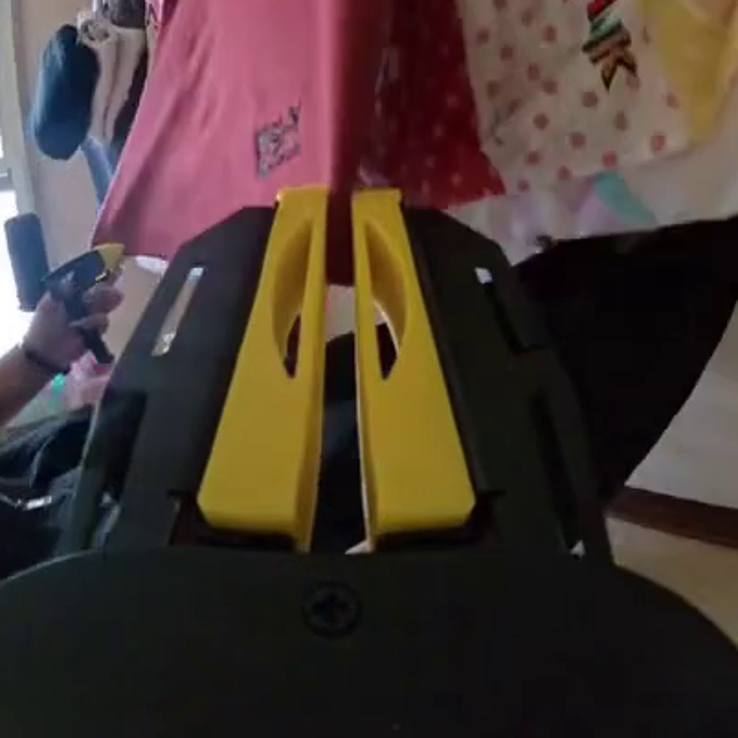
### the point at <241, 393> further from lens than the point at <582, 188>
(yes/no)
No.

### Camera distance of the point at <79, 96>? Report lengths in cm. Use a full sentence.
In camera coordinates, the point at <79, 96> has a depth of 76.4 cm.

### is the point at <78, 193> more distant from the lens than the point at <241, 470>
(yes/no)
Yes.

